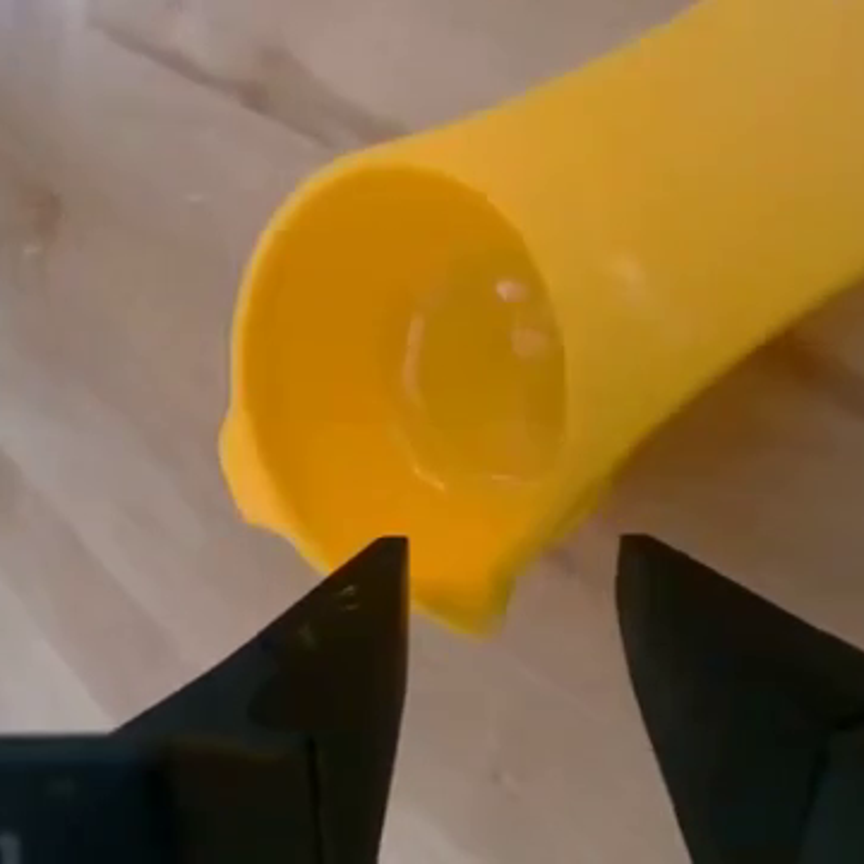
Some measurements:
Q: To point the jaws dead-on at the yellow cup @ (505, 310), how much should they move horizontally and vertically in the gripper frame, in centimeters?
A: Go 0.2 cm to the left and 3.2 cm up.
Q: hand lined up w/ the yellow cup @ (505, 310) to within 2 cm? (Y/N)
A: N.
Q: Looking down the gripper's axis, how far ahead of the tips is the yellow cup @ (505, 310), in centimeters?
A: I'd say 2.6 cm.
